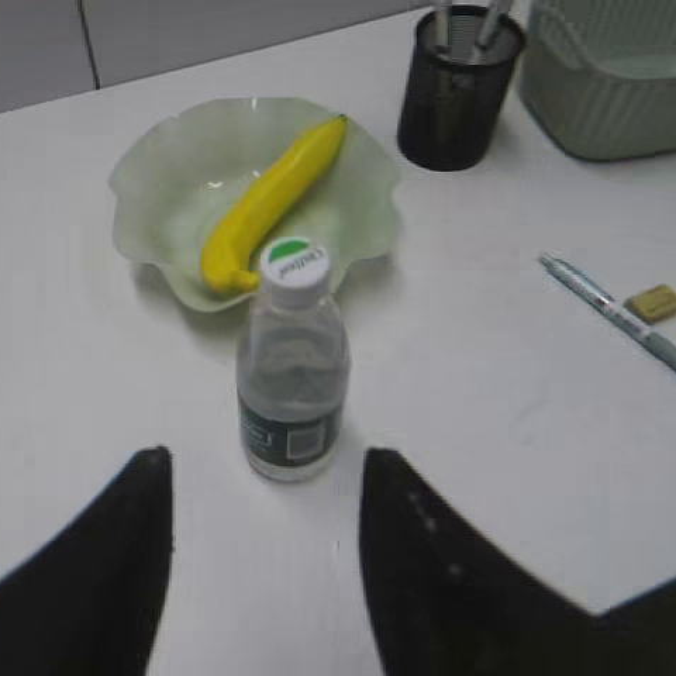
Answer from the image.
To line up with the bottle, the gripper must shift right.
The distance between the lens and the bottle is 0.33 metres.
